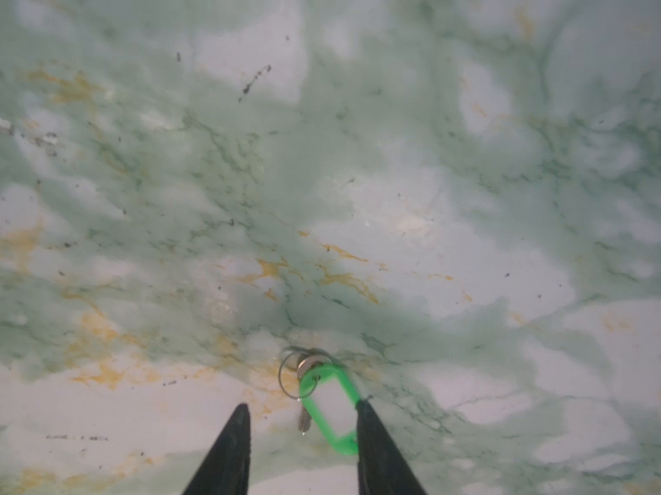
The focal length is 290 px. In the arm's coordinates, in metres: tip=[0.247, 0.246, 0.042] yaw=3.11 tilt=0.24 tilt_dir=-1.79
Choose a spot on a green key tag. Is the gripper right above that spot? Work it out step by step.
Green key tag: at (331, 395)
Spot straight below the gripper: (292, 359)
Offset right in the picture ≈ 0.018 m
Offset up in the picture ≈ -0.017 m
Picture right, in the arm's axes = (cos(yaw), sin(yaw)) = (cos(3.11), sin(3.11)) = (-1.000, 0.032)
Picture up, in the arm's axes = (-sin(yaw), cos(yaw)) = (-0.032, -1.000)
Move = offset right × picture right + offset up × picture up = 0.018 × (-1.000, 0.032) + (-0.017) × (-0.032, -1.000) = (-0.017, 0.018) m
Goal = tip + move = (0.247, 0.246) + (-0.017, 0.018) = (0.230, 0.264) m
Length of the move = √((-0.017)² + 0.018²) = 0.025 m
Lined up (within 0.02 m)? 0.025 ≥ 0.02, so no
